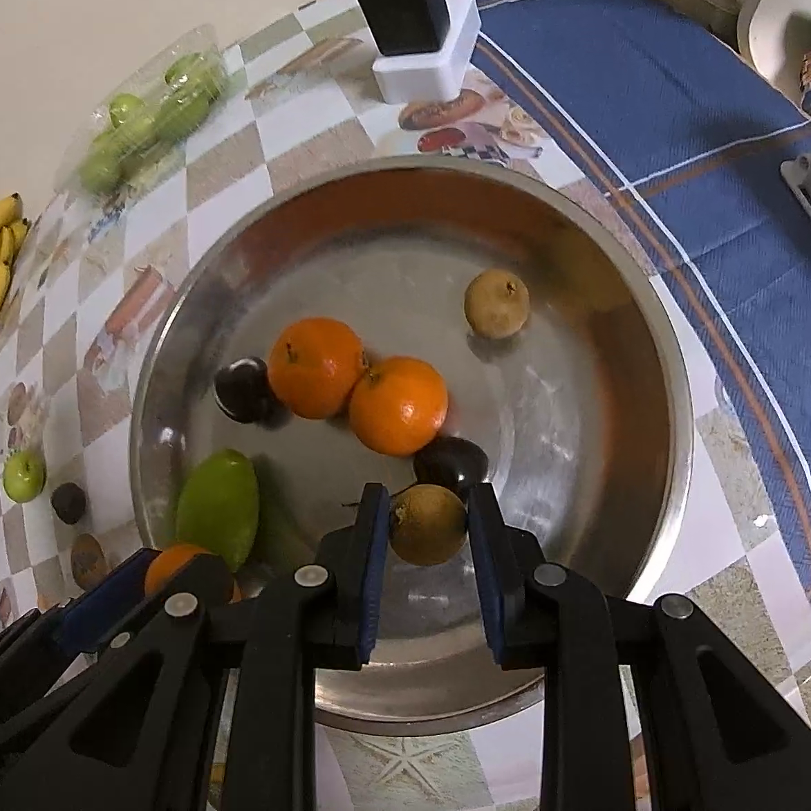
Q: Drag the metal bowl near [576, 409] horizontally toward the nearest side edge of the frame. Which of its sides is at the back, left or right?
A: left
Q: Sliding the metal bowl near [576, 409] straight sideways out of the frame, which way is the longer trip, right or left?
A: left
Q: Which way should the camera pan to bring the green fruit near [219, 500] to the centre of the view, right or left?
A: left
Q: Scanning the photo bottom row first and moving up, which gets encountered later, the brown kiwi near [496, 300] or the dark fruit near [450, 462]?
A: the brown kiwi
Q: After rotating this photo by 360 degrees, is the green fruit near [219, 500] to the right or left of the brown kiwi?
A: left
